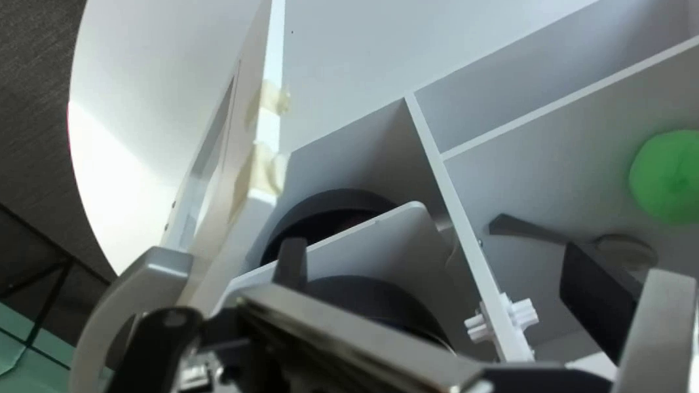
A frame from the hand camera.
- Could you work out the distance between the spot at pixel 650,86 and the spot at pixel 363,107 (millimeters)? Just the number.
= 270
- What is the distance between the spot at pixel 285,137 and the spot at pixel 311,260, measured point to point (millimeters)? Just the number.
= 216
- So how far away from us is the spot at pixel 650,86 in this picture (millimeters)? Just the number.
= 331
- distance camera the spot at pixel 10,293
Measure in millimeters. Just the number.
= 1722
